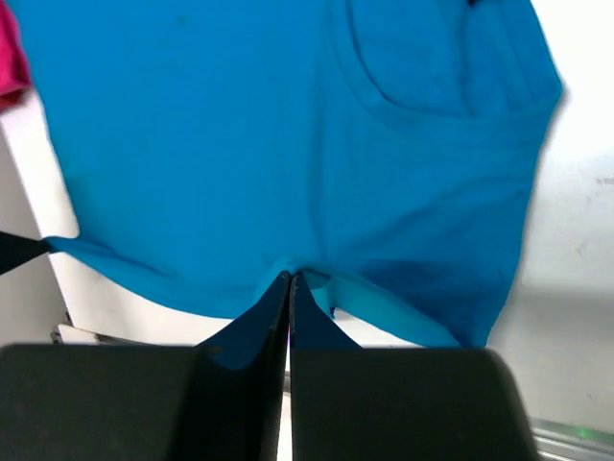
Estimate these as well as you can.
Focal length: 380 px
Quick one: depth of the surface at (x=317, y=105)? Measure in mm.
260 millimetres
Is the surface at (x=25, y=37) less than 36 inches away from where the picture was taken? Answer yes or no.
Yes
